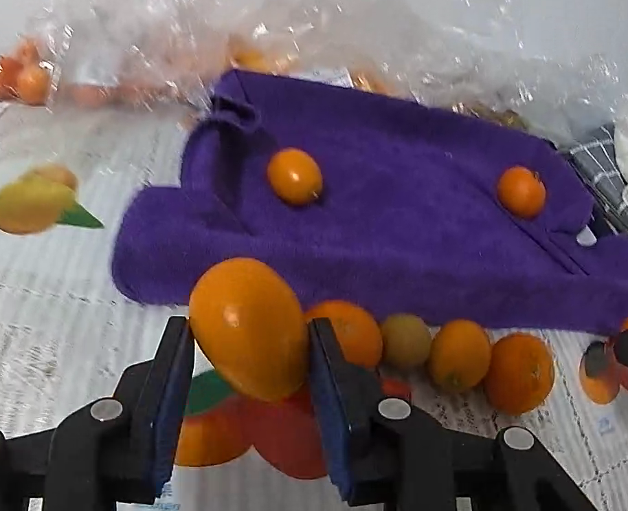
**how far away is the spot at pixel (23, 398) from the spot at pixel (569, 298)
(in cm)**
Approx. 29.6 cm.

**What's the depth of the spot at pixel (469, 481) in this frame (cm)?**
Approx. 7.3 cm.

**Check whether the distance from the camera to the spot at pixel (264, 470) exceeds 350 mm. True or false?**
False.

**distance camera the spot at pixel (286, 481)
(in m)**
Approx. 0.149 m.

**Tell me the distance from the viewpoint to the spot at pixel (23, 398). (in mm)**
Approx. 138 mm.

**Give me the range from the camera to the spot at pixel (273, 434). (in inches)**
Approx. 6.4 in.

